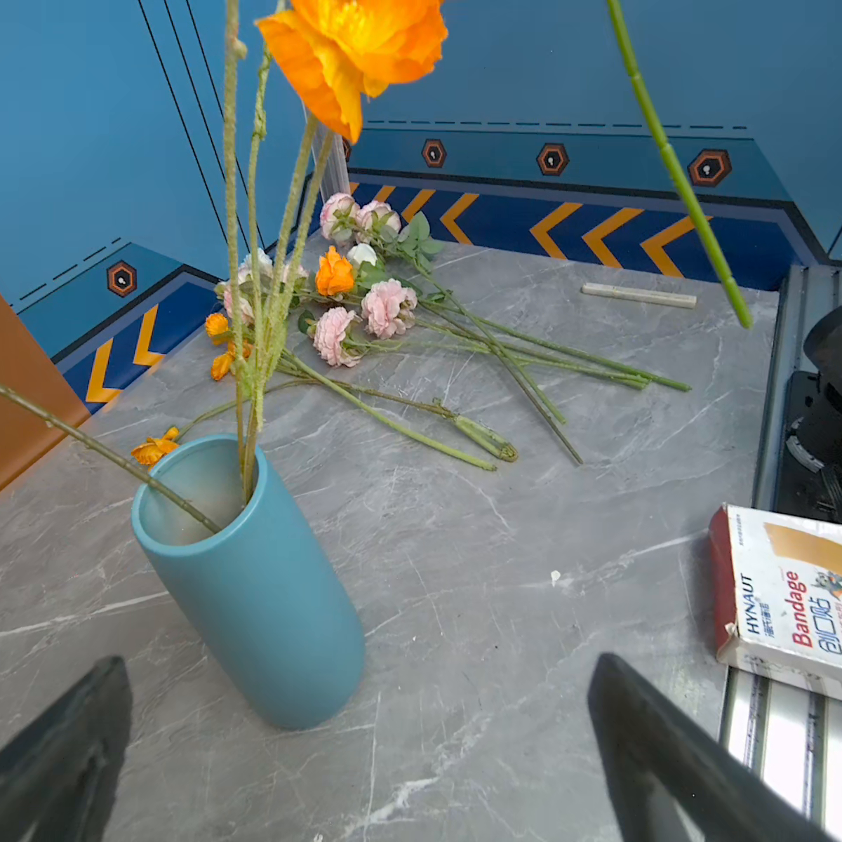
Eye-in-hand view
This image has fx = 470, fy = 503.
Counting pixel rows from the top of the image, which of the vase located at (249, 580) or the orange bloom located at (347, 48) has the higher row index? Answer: the vase
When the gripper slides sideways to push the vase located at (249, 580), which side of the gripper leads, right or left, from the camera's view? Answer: left
